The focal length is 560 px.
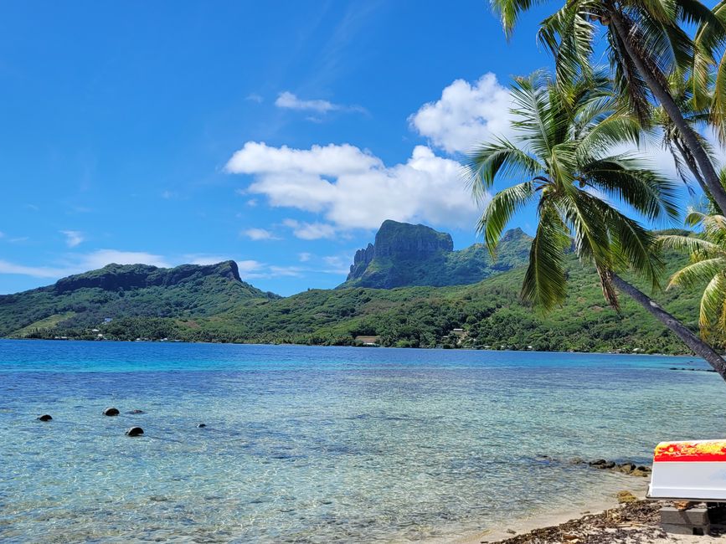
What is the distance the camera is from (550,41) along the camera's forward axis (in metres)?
11.7

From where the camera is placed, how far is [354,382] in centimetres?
4444

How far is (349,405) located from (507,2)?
21.8m

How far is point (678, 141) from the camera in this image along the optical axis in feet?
42.1

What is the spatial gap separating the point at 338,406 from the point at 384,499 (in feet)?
56.1

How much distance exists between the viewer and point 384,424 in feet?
73.7

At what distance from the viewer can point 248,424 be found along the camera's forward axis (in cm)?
2176

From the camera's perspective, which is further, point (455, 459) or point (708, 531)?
point (455, 459)

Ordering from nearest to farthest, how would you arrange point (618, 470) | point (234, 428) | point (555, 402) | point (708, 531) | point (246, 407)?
point (708, 531), point (618, 470), point (234, 428), point (246, 407), point (555, 402)

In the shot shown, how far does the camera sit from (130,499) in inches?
437

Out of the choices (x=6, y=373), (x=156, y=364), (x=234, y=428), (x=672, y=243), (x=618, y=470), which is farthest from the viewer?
(x=156, y=364)

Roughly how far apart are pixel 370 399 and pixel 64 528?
940 inches

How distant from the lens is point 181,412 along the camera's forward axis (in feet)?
83.1

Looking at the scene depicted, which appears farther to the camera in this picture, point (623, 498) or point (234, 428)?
point (234, 428)

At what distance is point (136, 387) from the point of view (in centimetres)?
3739

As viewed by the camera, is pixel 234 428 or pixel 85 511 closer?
pixel 85 511

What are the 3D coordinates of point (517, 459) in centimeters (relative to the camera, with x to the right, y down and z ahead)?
(426, 522, 1608)

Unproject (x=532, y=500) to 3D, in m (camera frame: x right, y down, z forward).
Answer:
(3.43, 4.65, 11.76)

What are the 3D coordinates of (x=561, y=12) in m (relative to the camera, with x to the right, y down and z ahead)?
(3.87, -5.09, 11.39)

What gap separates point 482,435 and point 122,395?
2205 cm

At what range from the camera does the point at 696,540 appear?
7.57 meters

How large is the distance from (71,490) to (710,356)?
13.1 metres

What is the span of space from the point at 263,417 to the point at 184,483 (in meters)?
11.6
